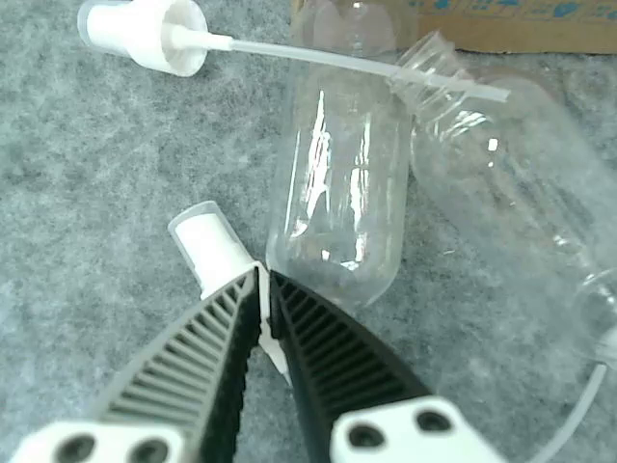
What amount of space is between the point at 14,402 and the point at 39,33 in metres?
0.135

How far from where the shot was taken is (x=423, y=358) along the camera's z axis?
6.12 inches

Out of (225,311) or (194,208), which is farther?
(194,208)

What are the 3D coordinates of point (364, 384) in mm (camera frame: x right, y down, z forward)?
(12, 31, 90)

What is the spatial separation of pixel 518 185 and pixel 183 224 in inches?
4.61

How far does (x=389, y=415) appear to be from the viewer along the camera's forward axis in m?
0.076

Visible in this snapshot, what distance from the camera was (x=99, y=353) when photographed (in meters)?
0.151

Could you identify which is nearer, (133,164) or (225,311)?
(225,311)

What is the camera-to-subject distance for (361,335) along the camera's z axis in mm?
103

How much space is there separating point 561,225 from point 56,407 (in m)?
0.182

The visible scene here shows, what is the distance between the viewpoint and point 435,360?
15.4 centimetres

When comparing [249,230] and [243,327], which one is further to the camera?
[249,230]

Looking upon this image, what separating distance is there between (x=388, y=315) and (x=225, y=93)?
10.3 centimetres

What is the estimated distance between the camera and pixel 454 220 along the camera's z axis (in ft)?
0.541

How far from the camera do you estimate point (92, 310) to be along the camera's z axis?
153 mm

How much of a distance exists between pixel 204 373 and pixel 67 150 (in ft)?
0.366

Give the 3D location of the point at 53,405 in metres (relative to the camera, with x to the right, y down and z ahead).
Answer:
(-0.086, 0.058, 0.147)

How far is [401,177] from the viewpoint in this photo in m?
0.150

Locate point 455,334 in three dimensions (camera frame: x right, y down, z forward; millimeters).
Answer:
(53, 35, 155)

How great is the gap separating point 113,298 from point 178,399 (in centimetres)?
8.4

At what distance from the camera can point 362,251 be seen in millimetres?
143
